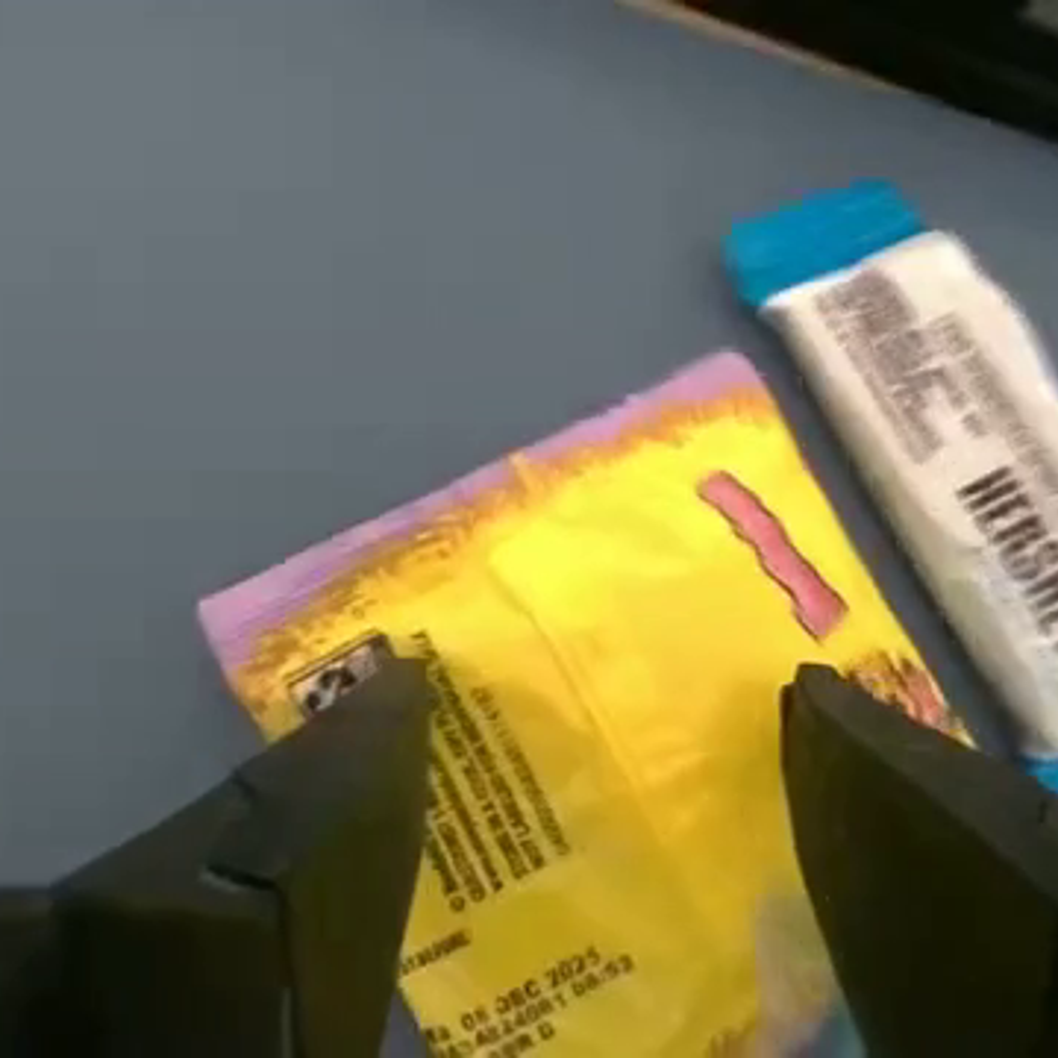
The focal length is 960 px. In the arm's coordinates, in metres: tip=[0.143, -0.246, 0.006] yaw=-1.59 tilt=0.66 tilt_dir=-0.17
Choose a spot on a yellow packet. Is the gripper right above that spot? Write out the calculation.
Yellow packet: pixel (606, 615)
Where the gripper would land: (613, 705)
Offset right in the picture ≈ -0.001 m
Offset up in the picture ≈ 0.010 m
Picture right, in the arm's axes = (cos(yaw), sin(yaw)) = (cos(-1.59), sin(-1.59)) = (-0.019, -1.000)
Picture up, in the arm's axes = (-sin(yaw), cos(yaw)) = (1.000, -0.019)
Move = offset right · picture right + offset up · picture up = -0.001 · (-0.019, -1.000) + 0.010 · (1.000, -0.019) = (0.010, 0.001) m
Goal = tip + move = (0.143, -0.246) + (0.010, 0.001) = (0.153, -0.245) m
Distance to move = √(0.010² + 0.001²) = 0.010 m
Lined up (within 0.02 m)? 0.010 < 0.02, so yes
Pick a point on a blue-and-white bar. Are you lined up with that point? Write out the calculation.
Blue-and-white bar: pixel (991, 559)
Where the gripper would land: (613, 705)
Offset right in the picture ≈ 0.049 m
Offset up in the picture ≈ 0.018 m
Picture right, in the arm's axes = (cos(yaw), sin(yaw)) = (cos(-1.59), sin(-1.59)) = (-0.019, -1.000)
Picture up, in the arm's axes = (-sin(yaw), cos(yaw)) = (1.000, -0.019)
Move = offset right · picture right + offset up · picture up = 0.049 · (-0.019, -1.000) + 0.018 · (1.000, -0.019) = (0.017, -0.049) m
Goal = tip + move = (0.143, -0.246) + (0.017, -0.049) = (0.160, -0.295) m
Distance to move = √(0.017² + (-0.049)²) = 0.052 m
Lined up (within 0.02 m)? 0.052 ≥ 0.02, so no
